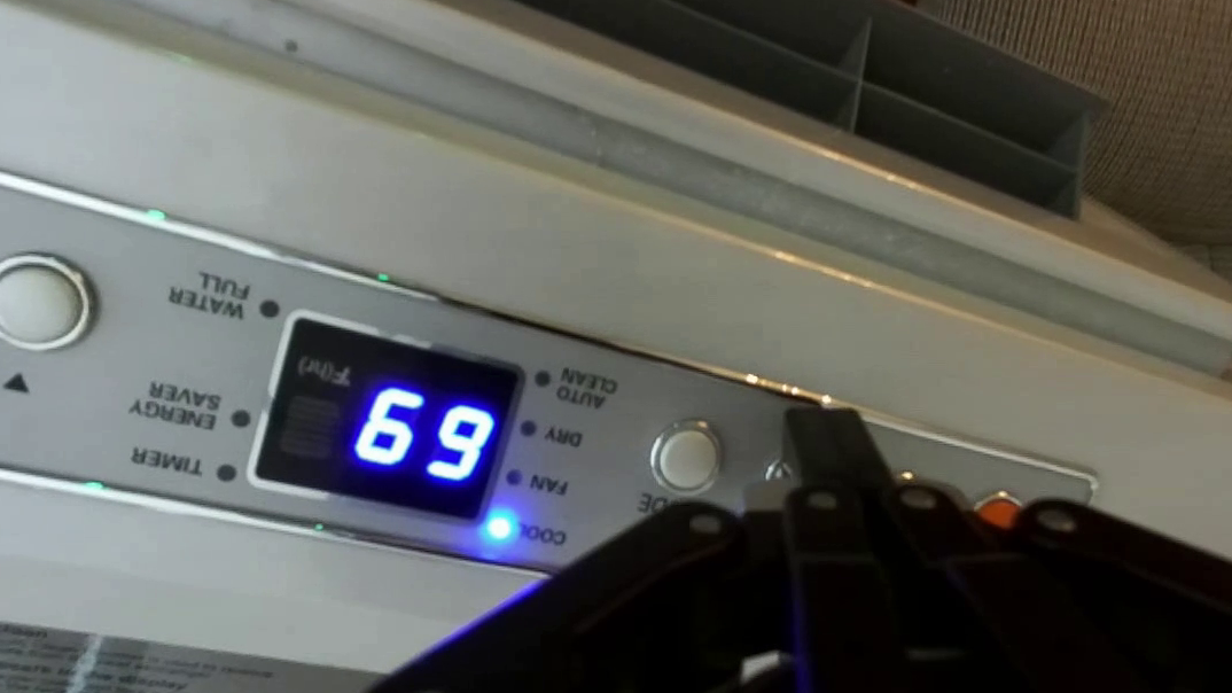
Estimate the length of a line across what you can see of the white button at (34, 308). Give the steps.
Physical span ≈ 1.5 cm
Opposite edges: (34, 255), (34, 349)
Apparent span = 349 - 255 = 94 px
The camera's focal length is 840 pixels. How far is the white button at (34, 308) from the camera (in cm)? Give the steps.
Depth = focal length * physical span / apparent span = 840 * 1.5 / 94 = 13.4 cm
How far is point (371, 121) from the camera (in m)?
0.144
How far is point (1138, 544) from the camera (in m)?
0.115
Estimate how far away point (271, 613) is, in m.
0.157
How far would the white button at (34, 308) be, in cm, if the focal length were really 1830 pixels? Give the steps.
Depth = focal length * physical span / apparent span = 1830 * 1.5 / 94 = 29.2 cm
